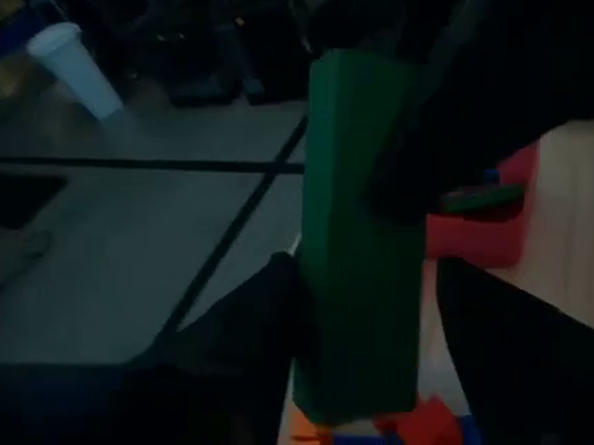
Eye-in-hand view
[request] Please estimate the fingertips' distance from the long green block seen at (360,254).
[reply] 1.6 centimeters
